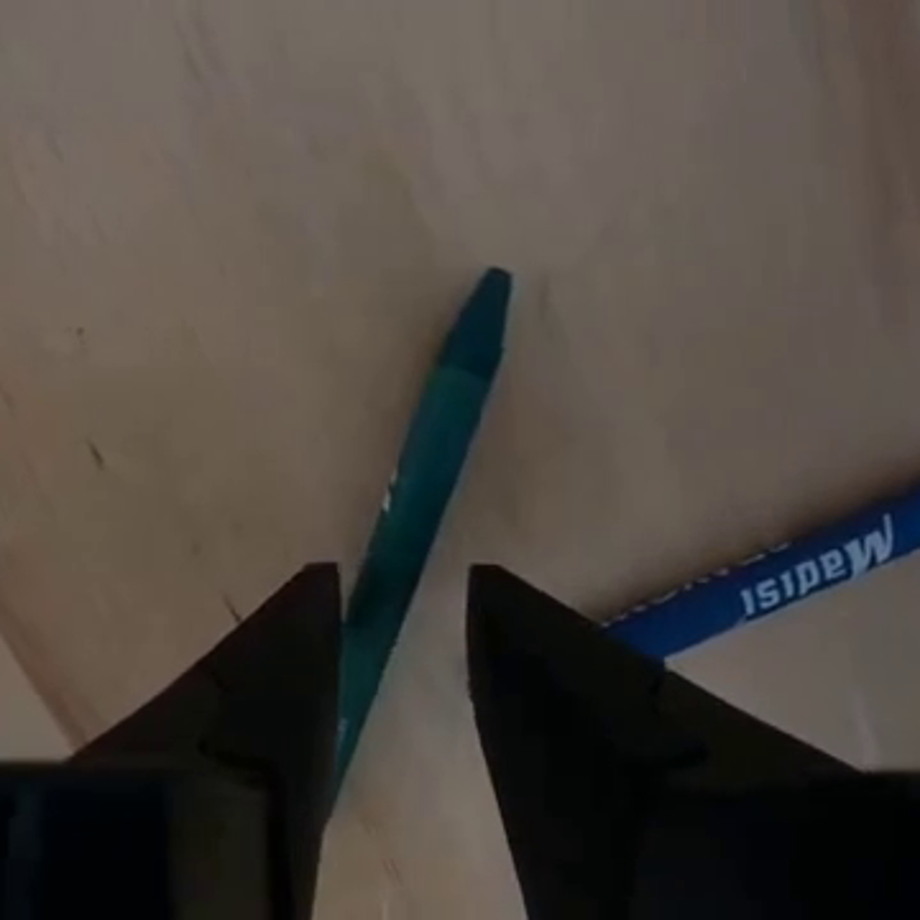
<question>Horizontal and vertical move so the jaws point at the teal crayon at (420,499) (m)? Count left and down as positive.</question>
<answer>[0.000, -0.014]</answer>
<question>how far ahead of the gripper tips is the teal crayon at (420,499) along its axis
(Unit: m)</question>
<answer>0.006</answer>
